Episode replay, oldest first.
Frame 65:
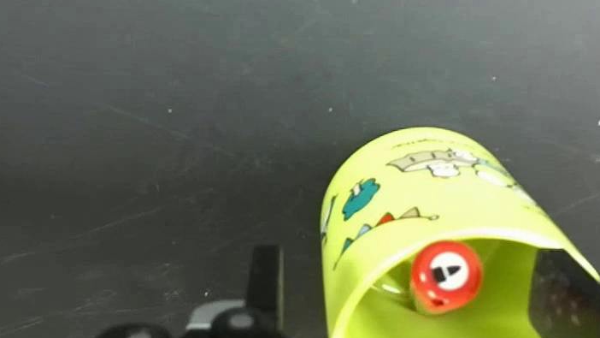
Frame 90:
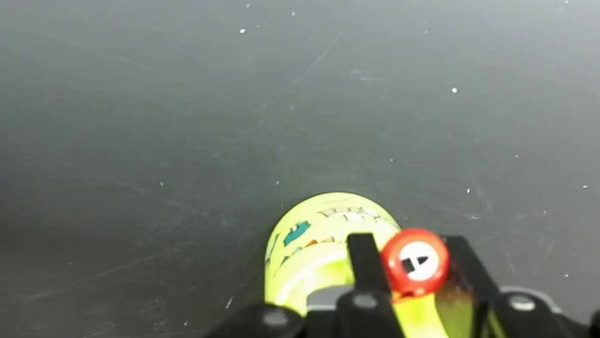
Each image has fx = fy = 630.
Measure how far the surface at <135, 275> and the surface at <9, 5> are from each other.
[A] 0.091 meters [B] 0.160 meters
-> [B] 0.160 meters
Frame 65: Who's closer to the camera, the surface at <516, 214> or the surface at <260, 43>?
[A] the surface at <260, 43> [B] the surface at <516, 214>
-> [B] the surface at <516, 214>
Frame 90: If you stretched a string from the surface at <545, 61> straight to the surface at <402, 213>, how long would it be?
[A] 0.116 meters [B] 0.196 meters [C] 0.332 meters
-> [A] 0.116 meters
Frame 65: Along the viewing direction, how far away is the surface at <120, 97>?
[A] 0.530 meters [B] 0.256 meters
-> [B] 0.256 meters
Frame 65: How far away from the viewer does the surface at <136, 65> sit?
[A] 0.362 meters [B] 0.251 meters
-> [B] 0.251 meters
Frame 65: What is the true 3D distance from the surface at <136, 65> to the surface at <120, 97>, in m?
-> 0.015 meters
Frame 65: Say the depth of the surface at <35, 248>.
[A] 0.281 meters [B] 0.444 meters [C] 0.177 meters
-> [A] 0.281 meters
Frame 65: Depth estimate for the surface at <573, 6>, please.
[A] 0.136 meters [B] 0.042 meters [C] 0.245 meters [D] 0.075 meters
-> [C] 0.245 meters
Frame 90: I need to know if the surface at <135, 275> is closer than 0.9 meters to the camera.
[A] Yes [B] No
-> [A] Yes
